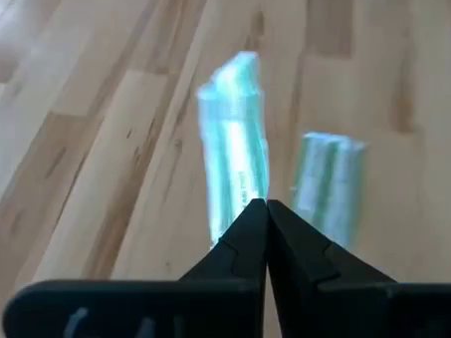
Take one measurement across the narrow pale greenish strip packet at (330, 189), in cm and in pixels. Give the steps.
True size ≈ 4.2 cm
Edges: (295, 184), (360, 194)
Size in pixels = sqrt((360 - 295)^2 + (194 - 184)^2) = 66 px
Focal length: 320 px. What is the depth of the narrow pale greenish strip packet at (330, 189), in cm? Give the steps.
Depth = focal length * true size / size in pixels = 320 * 4.2 / 66 = 20.4 cm
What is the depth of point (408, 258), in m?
0.19
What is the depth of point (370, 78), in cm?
25.0
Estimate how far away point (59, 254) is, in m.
0.19
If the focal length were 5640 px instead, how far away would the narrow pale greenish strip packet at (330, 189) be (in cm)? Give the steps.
Depth = focal length * true size / size in pixels = 5640 * 4.2 / 66 = 358.9 cm
